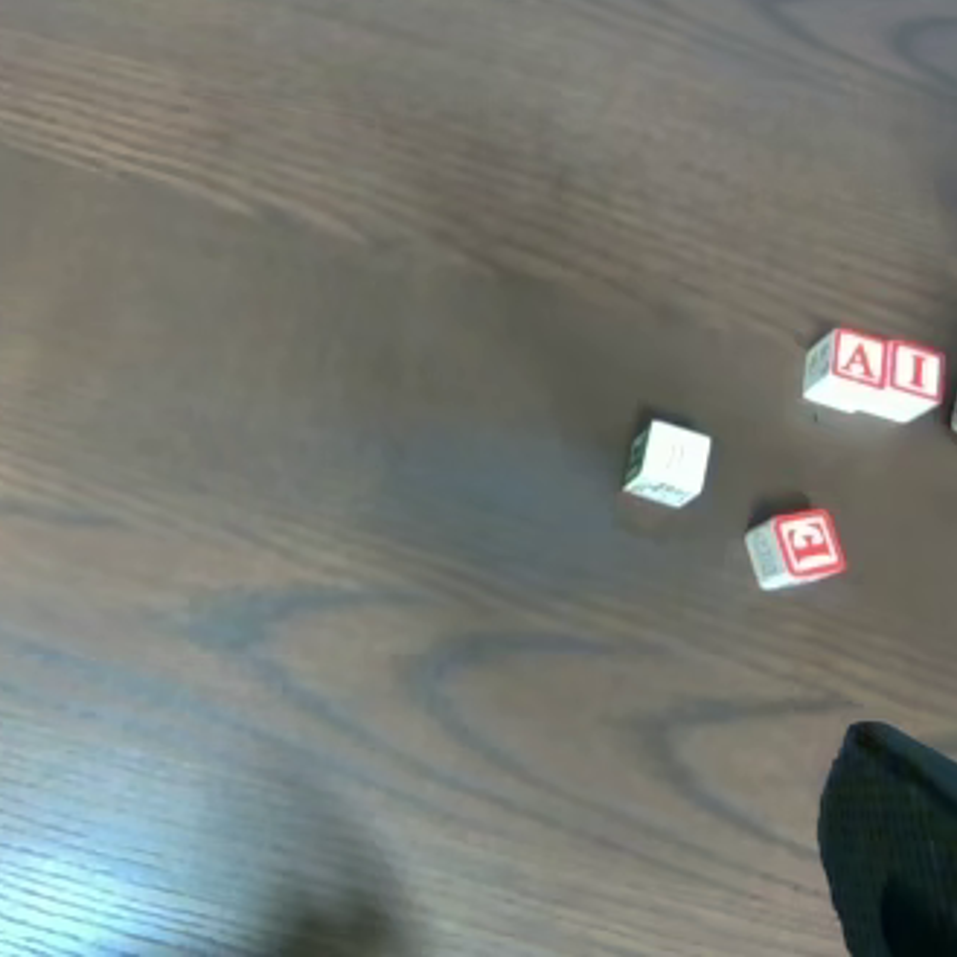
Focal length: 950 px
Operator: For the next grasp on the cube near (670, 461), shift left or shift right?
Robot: right
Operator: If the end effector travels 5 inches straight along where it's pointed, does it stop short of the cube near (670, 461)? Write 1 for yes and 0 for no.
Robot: 1
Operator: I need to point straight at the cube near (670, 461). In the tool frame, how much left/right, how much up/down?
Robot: 5.4 inches to the right, then 5.5 inches down
